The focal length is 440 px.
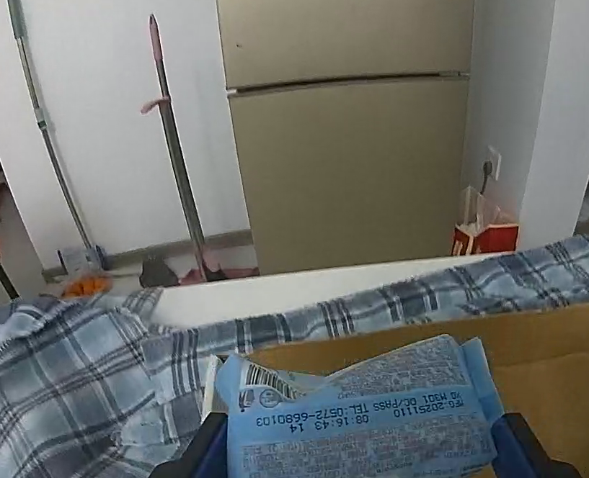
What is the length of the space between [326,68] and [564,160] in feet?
2.462

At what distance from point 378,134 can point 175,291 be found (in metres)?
0.727

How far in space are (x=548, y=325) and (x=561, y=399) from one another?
4.3 cm

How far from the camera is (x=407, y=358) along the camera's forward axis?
11.8 cm

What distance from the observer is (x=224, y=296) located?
318mm

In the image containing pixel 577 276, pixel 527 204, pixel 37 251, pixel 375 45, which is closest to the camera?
pixel 577 276

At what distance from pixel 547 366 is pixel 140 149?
4.719 ft

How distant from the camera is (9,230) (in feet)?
6.863

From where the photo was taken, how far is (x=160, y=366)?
0.257m

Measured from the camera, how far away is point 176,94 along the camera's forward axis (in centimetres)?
134.3

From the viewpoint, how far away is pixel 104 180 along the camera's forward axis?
58.02 inches

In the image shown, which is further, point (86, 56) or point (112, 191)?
point (112, 191)

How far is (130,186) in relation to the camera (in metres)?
1.502

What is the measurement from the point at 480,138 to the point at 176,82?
1.009 metres

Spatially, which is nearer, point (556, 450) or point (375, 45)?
point (556, 450)

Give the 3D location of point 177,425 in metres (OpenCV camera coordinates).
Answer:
(-0.067, 0.098, 0.221)

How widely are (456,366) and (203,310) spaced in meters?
0.222

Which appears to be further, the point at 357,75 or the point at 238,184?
the point at 238,184

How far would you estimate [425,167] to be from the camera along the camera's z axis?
100.1cm

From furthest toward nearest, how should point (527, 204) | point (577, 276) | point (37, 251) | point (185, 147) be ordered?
point (37, 251), point (185, 147), point (527, 204), point (577, 276)

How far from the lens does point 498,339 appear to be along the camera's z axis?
21.6 centimetres

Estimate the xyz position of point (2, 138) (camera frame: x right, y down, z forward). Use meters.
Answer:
(-1.056, -0.394, 1.313)

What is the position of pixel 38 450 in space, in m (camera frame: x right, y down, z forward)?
(-0.141, 0.103, 0.187)
